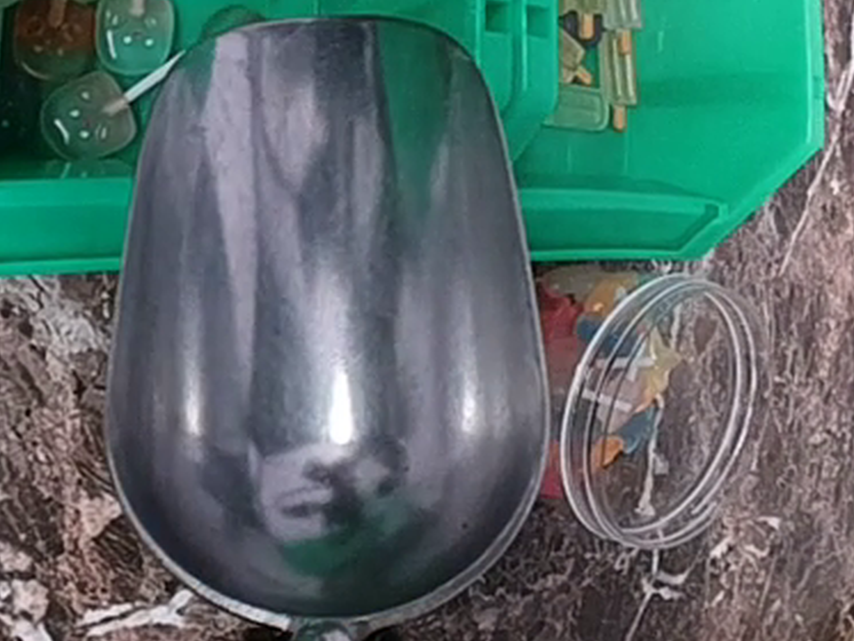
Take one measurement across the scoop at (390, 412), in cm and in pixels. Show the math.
Actual size: about 5.7 cm
Endpoints: (108, 412), (546, 412)
Size in the image = 546 - 108 = 438 px
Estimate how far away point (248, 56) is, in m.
0.099
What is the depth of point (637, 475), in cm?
28.8
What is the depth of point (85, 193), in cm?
15.6
